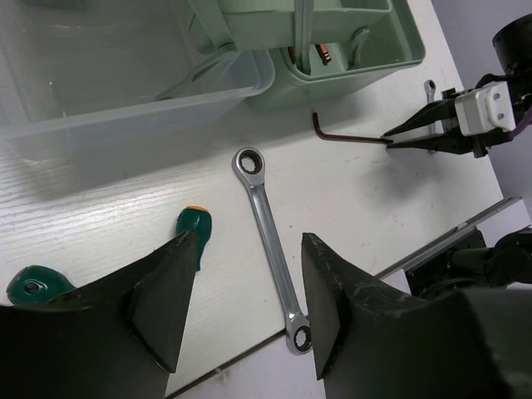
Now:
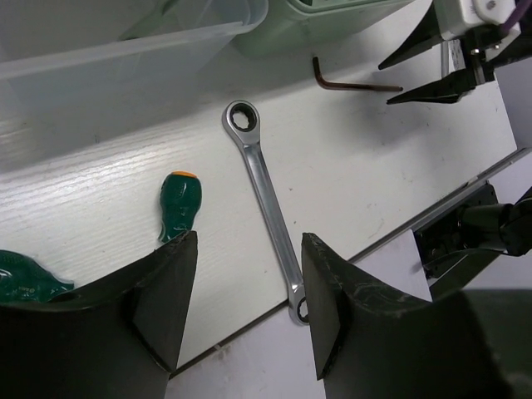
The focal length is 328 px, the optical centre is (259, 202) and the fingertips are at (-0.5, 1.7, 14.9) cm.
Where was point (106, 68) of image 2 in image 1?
[141, 120]
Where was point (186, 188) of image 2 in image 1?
[199, 220]
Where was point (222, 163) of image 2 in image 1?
[230, 200]
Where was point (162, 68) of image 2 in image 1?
[184, 120]
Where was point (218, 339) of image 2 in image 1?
[218, 363]
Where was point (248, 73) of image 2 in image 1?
[256, 125]
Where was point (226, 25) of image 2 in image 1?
[239, 89]
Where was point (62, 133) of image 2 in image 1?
[97, 170]
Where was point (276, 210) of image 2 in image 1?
[277, 244]
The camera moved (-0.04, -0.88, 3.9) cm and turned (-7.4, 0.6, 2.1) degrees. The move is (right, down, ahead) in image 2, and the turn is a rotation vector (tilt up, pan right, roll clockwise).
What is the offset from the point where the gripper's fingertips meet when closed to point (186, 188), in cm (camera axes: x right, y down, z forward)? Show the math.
Same point in image 1: (199, 220)
Lens distortion: small
Without the rotation = (199, 220) rotated by (7.4, -0.6, -2.1) degrees = (195, 180)
Shift in x = 195 - 186 = 9 px, too small to triangulate
Estimated depth ~ 26.3 cm
Right of the camera = (x - centre x) * depth / focal length = (186 - 259) * 26.3 / 328 = -5.9 cm
Down from the camera = (y - centre y) * depth / focal length = (188 - 202) * 26.3 / 328 = -1.1 cm
Offset = (right, down, depth) - fingertips = (-5.9, -1.1, 26.3) - (-0.5, 1.7, 14.9) = (-5.4, -2.8, 11.4) cm
Between the fingers? no
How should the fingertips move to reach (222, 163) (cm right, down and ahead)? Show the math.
Same point in image 1: (230, 200)
Lens distortion: small
Without the rotation = (230, 200) rotated by (7.4, -0.6, -2.1) degrees = (225, 158)
Shift in y = 158 - 163 = -5 px, too small to triangulate
Estimated depth ~ 31.1 cm
Right of the camera = (x - centre x) * depth / focal length = (222 - 259) * 31.1 / 328 = -3.5 cm
Down from the camera = (y - centre y) * depth / focal length = (163 - 202) * 31.1 / 328 = -3.7 cm
Offset = (right, down, depth) - fingertips = (-3.5, -3.7, 31.1) - (-0.5, 1.7, 14.9) = (-3.0, -5.4, 16.2) cm
Between the fingers? no
